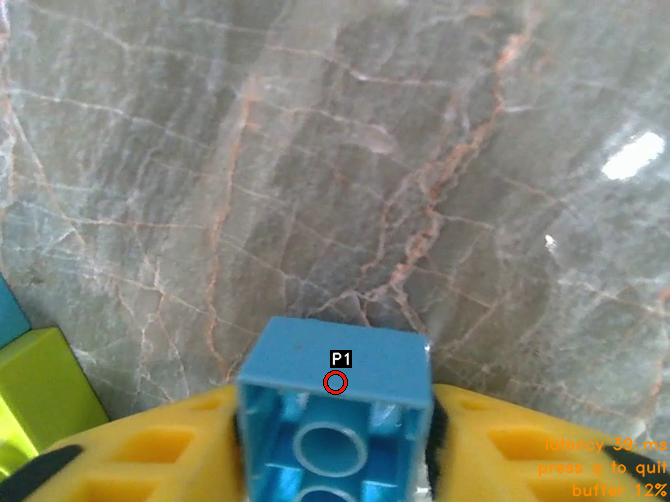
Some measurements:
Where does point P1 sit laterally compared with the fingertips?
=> Left by 1 millimetre.
